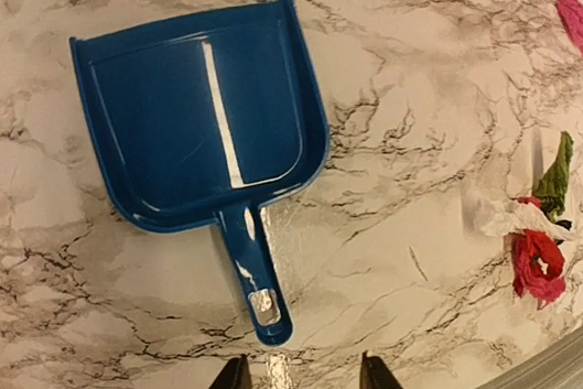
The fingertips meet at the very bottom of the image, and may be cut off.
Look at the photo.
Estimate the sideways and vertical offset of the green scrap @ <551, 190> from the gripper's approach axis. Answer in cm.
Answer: The gripper should go 19.5 centimeters to the right and 2.3 centimeters down.
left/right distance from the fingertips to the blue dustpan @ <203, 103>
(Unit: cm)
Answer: Looks like 5.3 centimeters to the left.
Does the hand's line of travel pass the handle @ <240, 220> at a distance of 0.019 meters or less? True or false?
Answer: false
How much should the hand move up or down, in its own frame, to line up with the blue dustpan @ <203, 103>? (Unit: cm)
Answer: It's 4.6 centimeters up.
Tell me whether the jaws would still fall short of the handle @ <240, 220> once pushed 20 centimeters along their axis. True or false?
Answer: false
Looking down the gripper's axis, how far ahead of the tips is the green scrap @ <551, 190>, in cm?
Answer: About 16.1 centimeters.
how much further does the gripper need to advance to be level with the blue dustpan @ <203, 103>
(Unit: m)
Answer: Still 0.125 meters.
